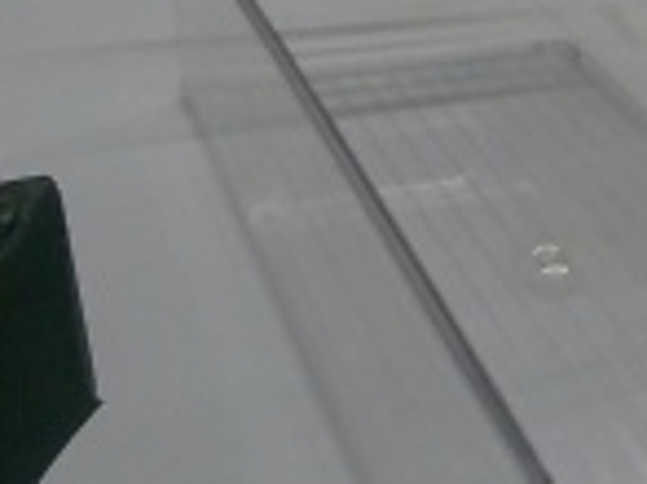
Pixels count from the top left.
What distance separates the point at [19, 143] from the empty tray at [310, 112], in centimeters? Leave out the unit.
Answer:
15.9
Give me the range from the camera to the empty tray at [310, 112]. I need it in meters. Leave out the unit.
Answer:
0.180
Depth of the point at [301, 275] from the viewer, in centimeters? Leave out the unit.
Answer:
25.8
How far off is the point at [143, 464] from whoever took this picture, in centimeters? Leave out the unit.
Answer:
21.3
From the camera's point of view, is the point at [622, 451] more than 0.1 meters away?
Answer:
yes
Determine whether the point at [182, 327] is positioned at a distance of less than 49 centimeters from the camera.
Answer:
yes
